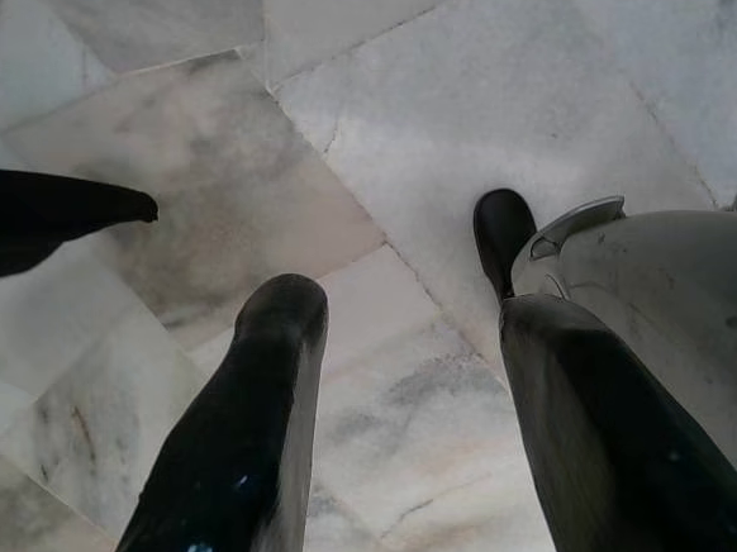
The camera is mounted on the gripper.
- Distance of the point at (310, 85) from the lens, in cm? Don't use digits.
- Sixty centimetres
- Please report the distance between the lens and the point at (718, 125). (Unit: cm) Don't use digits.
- Fifty-five centimetres
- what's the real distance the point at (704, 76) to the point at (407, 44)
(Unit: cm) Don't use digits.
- Thirty-two centimetres
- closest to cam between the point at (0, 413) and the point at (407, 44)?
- The point at (407, 44)
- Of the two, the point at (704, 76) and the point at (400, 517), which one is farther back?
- The point at (400, 517)
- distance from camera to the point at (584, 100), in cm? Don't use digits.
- Fifty-six centimetres
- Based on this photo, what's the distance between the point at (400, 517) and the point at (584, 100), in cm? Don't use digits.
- Fifty-seven centimetres
